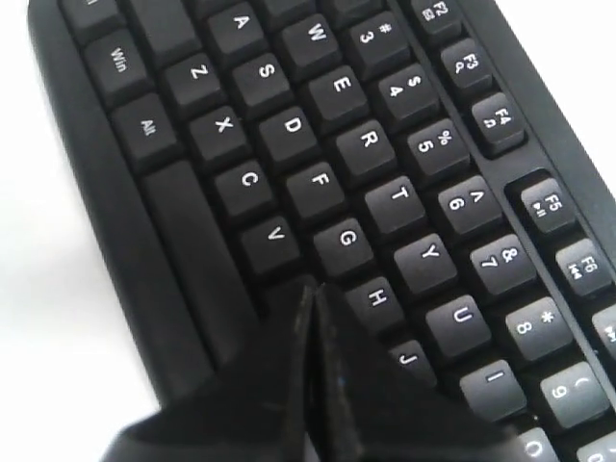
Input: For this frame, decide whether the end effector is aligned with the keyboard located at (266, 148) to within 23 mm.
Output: nope
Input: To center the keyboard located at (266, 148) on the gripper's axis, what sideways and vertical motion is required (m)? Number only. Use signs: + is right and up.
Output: (-0.014, 0.041)
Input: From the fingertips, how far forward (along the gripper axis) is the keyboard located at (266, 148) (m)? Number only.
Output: 0.041
